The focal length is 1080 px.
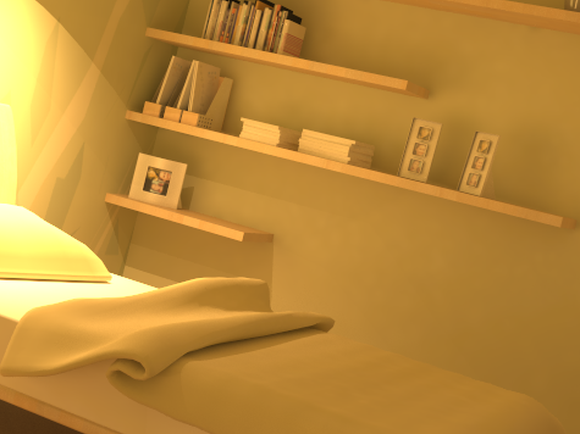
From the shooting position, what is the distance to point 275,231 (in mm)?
5050

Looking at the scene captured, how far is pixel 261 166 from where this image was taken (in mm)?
5091

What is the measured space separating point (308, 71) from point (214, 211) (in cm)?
86

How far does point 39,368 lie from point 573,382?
2.48 meters

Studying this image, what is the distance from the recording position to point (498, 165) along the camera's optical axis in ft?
15.1

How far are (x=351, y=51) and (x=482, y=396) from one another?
7.10ft

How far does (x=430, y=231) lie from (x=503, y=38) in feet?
2.94

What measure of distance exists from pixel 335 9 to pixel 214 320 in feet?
7.73

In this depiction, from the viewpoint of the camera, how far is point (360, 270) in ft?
16.0

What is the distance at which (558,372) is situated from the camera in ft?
14.7

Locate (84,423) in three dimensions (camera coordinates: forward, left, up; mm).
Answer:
(2821, 521, -523)

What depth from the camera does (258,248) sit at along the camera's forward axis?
16.7 feet

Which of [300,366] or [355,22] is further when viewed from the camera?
[355,22]

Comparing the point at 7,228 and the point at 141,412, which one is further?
the point at 7,228

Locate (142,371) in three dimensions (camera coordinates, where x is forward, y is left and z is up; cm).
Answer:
(264, 35, -37)

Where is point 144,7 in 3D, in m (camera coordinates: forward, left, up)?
(4.98, 0.67, 0.97)

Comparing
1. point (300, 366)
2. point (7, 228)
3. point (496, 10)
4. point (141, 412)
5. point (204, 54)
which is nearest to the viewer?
point (141, 412)

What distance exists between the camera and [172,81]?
200 inches

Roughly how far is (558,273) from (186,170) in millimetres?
1763

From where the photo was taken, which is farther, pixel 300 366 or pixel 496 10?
pixel 496 10

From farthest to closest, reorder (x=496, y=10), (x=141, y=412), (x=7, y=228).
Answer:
(x=496, y=10), (x=7, y=228), (x=141, y=412)

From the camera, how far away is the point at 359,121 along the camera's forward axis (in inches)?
192

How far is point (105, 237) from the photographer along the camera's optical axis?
5.18m
